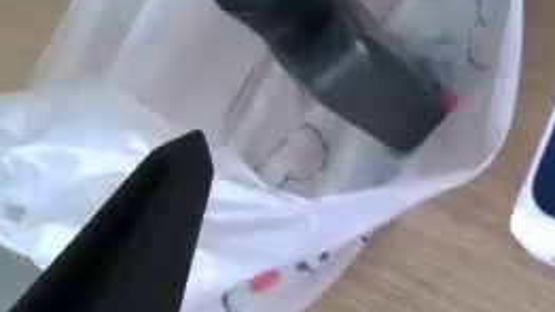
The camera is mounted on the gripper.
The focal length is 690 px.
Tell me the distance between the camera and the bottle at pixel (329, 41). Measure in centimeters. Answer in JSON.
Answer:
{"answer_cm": 26}
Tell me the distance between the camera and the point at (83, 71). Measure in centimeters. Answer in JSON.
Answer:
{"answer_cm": 37}
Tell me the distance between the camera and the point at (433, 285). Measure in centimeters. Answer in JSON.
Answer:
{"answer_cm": 30}
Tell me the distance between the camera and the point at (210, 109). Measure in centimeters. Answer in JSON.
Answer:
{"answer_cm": 39}
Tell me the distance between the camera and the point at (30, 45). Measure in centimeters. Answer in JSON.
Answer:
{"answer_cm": 49}
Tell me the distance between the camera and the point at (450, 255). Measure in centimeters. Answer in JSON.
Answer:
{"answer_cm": 30}
